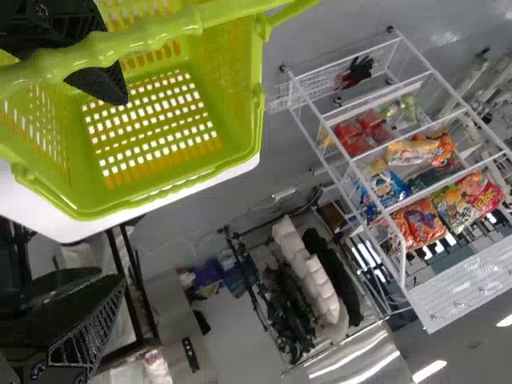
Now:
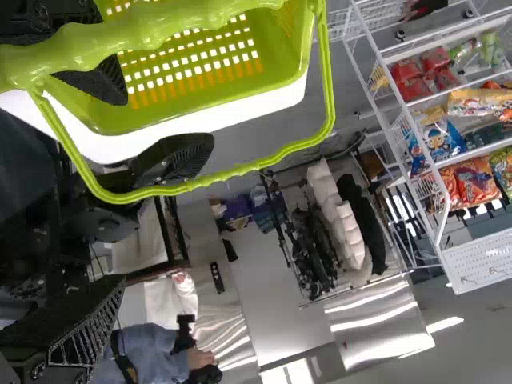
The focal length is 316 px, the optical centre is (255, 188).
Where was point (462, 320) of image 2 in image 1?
[445, 363]
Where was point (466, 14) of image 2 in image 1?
[388, 81]
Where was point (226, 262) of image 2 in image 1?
[199, 337]
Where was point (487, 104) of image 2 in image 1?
[419, 153]
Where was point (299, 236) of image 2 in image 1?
[272, 296]
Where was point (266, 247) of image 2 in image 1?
[240, 313]
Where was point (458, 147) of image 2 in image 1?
[403, 192]
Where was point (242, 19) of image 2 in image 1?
[200, 106]
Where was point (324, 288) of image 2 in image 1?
[304, 349]
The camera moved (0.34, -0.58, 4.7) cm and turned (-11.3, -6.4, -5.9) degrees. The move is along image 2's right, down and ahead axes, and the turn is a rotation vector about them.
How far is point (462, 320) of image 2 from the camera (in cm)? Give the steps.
Same point in image 1: (445, 363)
Lens distortion: small
Corrected for the turn = (445, 363) rotated by (11.3, 6.4, 5.9) degrees = (460, 317)
Shift in y = 317 - 320 = -3 px, too small to triangulate
Depth ≈ 462.1 cm
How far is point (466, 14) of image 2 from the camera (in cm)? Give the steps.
Same point in image 1: (388, 81)
Lens distortion: small
Corrected for the turn = (388, 81) rotated by (11.3, 6.4, 5.9) degrees = (463, 15)
Shift in x = 463 - 466 = -3 px, too small to triangulate
Depth ≈ 192.1 cm
